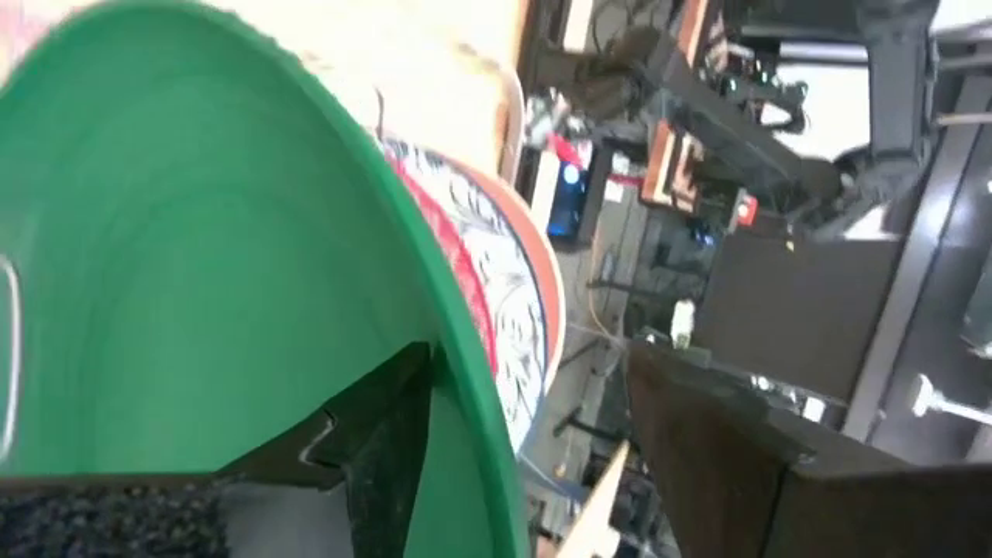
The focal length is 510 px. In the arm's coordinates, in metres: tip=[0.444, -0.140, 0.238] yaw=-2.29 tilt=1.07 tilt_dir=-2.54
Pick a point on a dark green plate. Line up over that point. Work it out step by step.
Dark green plate: at (185, 233)
Where the gripper would land: (313, 275)
Offset right in the image ≈ -0.002 m
Offset up in the image ≈ -0.001 m
Image right, in the arm's axes = (cos(yaw), sin(yaw)) = (cos(-2.29), sin(-2.29)) = (-0.659, -0.752)
Image up, in the arm's axes = (-sin(yaw), cos(yaw)) = (0.752, -0.659)
Move = offset right × image right + offset up × image up = -0.002 × (-0.659, -0.752) + (-0.001) × (0.752, -0.659) = (0.001, 0.002) m
Target = tip + move = (0.444, -0.140) + (0.001, 0.002) = (0.445, -0.138) m
Length of the move = √(0.001² + 0.002²) = 0.002 m
Lined up to begin with (within 0.02 m)? 0.002 < 0.02, so yes
